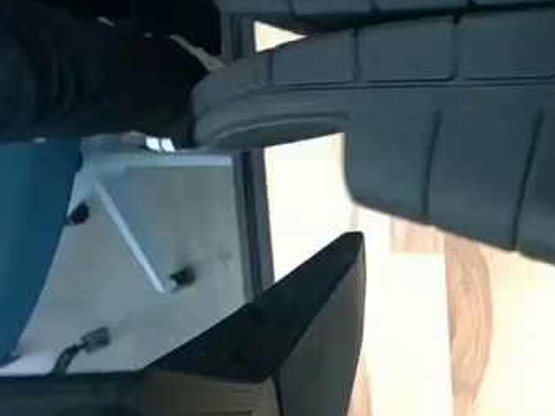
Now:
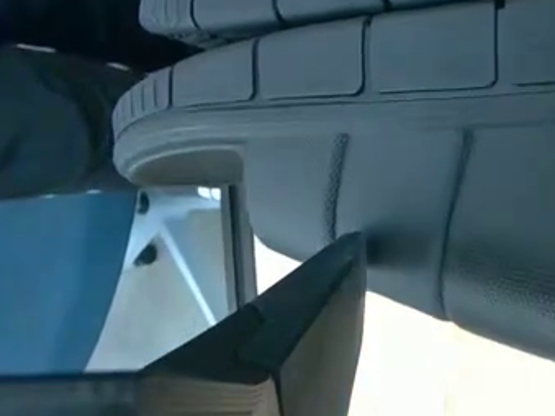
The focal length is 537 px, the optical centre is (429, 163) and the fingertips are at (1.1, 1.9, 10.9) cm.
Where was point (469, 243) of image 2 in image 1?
[541, 198]
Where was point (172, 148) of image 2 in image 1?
[270, 120]
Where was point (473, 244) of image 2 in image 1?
[544, 199]
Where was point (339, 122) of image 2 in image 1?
[432, 101]
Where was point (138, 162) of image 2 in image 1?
[231, 131]
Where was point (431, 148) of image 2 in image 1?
[511, 125]
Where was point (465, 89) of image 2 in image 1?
[538, 77]
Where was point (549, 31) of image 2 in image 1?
out of view
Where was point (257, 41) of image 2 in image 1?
[357, 31]
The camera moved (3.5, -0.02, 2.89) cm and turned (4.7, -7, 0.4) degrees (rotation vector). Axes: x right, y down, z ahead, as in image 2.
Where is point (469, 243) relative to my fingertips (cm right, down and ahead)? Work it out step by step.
Match in image 1: (541, 198)
Lens distortion: small
Corrected for the turn = (541, 198) rotated by (-4.7, 7, -0.4) degrees = (613, 244)
Disparity in x = 613 - 469 = 144 px
Pixels from centre = 613 - 429 = 184 px
Depth = (focal length · move right - pixels from centre · move ahead) / disparity = (537 · 3.5 - 184 · 2.89) / 144 = (1879.5 - 531.76) / 144 = 1347.74 / 144 = 9.4 cm
Right of the camera = (x - centre x) · depth / focal length = (469 - 429) · 9.4 / 537 = 0.7 cm
Down from the camera = (y - centre y) · depth / focal length = (243 - 163) · 9.4 / 537 = 1.4 cm
Offset = (right, down, depth) - fingertips = (0.7, 1.4, 9.4) - (1.1, 1.9, 10.9) = (-0.4, -0.5, -1.5) cm
If I closed now, would that point be between the fingertips? yes
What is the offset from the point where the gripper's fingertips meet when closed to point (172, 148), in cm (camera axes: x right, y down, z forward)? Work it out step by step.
Match in image 1: (270, 120)
Lens distortion: small
Corrected for the turn = (270, 120) rotated by (-4.7, 7, -0.4) degrees = (339, 166)
Disparity in x = 339 - 172 = 167 px
Pixels from centre = 339 - 429 = -90 px
Depth = (focal length · move right - pixels from centre · move ahead) / disparity = (537 · 3.5 - (-90) · 2.89) / 167 = (1879.5 - (-260.1)) / 167 = 2139.6 / 167 = 12.8 cm
Right of the camera = (x - centre x) · depth / focal length = (172 - 429) · 12.8 / 537 = -6.1 cm
Down from the camera = (y - centre y) · depth / focal length = (148 - 163) · 12.8 / 537 = -0.4 cm
Offset = (right, down, depth) - fingertips = (-6.1, -0.4, 12.8) - (1.1, 1.9, 10.9) = (-7.2, -2.3, 1.9) cm
If I closed now, would that point be between the fingertips? no
